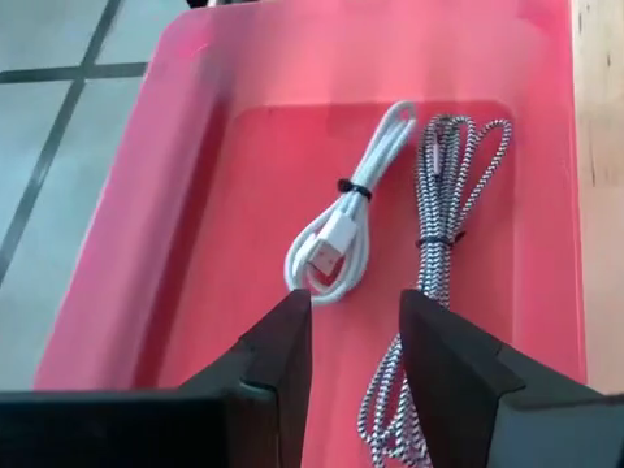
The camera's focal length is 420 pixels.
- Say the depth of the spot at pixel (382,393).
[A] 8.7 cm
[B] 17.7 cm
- [B]
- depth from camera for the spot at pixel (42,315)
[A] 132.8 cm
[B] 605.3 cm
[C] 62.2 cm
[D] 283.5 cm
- [A]
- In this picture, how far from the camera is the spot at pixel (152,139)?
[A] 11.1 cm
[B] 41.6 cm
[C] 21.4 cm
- [C]
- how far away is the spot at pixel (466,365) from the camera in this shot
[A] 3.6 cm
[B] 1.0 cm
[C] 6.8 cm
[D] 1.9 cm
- [C]
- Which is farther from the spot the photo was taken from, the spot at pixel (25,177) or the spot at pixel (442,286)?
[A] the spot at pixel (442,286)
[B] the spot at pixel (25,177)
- [B]
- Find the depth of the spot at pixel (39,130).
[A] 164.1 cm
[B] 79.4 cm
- [A]
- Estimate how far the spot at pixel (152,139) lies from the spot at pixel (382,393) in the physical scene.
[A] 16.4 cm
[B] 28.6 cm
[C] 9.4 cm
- [A]
